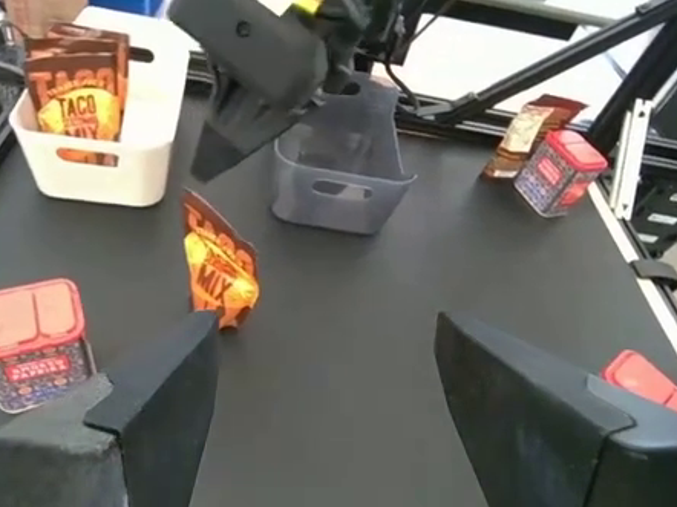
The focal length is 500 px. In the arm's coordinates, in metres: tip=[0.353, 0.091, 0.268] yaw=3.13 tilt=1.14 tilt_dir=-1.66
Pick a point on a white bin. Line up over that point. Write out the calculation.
White bin: at (91, 147)
Spot straight below the gripper: below the image
Error right in the image ≈ -0.152 m
Error up in the image ≈ 0.304 m
Image right, in the arm's axes = (cos(yaw), sin(yaw)) = (cos(3.13), sin(3.13)) = (-1.000, 0.012)
Image up, in the arm's axes = (-sin(yaw), cos(yaw)) = (-0.012, -1.000)
Move = error right × image right + error up × image up = -0.152 × (-1.000, 0.012) + 0.304 × (-0.012, -1.000) = (0.148, -0.306) m
Goal = tip + move = (0.353, 0.091) + (0.148, -0.306) = (0.501, -0.215) m
Length of the move = √(0.148² + (-0.306)²) = 0.340 m
Lined up before the move (within 0.02 m)? 0.340 ≥ 0.02, so no
